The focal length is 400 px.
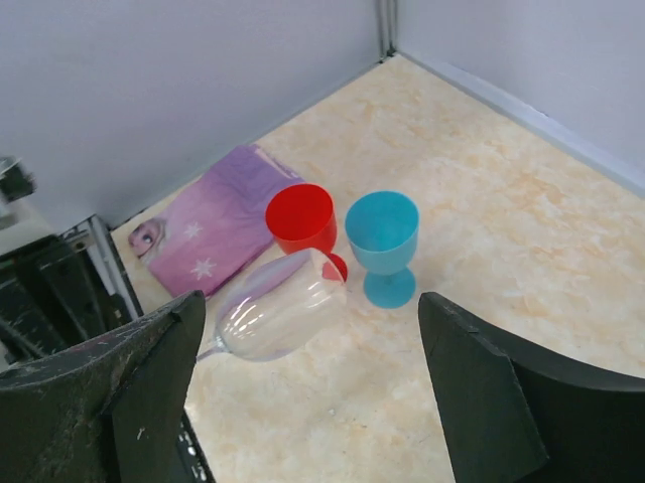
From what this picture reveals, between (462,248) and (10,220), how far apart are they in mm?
526

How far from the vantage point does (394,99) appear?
0.782m

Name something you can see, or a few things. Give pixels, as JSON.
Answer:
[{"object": "glass", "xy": [278, 307]}]

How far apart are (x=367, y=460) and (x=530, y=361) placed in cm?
44.5

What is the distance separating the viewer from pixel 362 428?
1.578ft

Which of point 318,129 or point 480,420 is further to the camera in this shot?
point 318,129

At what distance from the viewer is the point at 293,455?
480 millimetres

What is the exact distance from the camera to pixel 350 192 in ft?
2.225

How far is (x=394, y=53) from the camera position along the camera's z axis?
2.940ft

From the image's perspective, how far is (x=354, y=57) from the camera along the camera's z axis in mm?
885

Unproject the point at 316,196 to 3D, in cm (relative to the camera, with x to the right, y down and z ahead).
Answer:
(-0.7, -5.9, 48.8)

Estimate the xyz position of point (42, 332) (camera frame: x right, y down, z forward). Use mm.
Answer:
(-178, 56, 249)

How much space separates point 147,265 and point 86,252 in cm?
40.6

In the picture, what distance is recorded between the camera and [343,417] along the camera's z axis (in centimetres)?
49.2

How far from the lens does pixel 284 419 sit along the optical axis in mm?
504

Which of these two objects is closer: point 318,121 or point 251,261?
point 251,261

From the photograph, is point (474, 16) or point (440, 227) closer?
point (440, 227)

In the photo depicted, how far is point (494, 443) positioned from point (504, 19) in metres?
0.733
